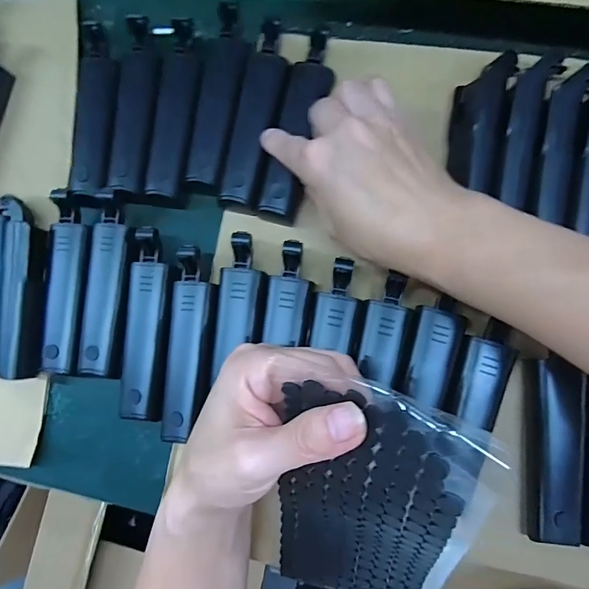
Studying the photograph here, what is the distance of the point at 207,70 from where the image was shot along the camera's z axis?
0.324m

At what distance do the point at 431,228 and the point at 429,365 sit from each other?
10.6 cm

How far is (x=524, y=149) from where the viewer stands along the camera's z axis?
0.903 feet

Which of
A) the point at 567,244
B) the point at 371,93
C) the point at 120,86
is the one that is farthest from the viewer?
the point at 120,86

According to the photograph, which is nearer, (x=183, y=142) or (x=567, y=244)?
(x=567, y=244)

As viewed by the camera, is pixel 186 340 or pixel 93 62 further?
pixel 93 62

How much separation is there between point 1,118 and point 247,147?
218mm

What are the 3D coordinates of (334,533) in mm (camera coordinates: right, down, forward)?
(24, 145, 258)

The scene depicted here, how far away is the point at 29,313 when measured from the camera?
0.314 meters

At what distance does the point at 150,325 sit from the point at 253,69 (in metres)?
0.202

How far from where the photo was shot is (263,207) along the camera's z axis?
310mm

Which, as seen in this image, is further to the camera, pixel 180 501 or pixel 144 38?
pixel 144 38

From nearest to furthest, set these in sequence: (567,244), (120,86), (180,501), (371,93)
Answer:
1. (567,244)
2. (180,501)
3. (371,93)
4. (120,86)

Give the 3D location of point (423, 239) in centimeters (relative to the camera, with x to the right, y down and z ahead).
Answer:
(6.6, -2.8, 21.8)

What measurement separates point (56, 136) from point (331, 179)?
0.262 m

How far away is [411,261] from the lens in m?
0.223

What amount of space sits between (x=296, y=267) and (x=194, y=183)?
0.337ft

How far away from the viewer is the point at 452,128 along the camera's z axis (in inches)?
12.03

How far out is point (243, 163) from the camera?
0.313 m

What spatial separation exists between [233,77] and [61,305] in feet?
0.701

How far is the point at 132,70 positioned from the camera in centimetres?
33.4

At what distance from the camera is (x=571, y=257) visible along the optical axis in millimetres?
192

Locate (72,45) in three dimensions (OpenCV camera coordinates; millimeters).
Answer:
(-185, -207, 355)
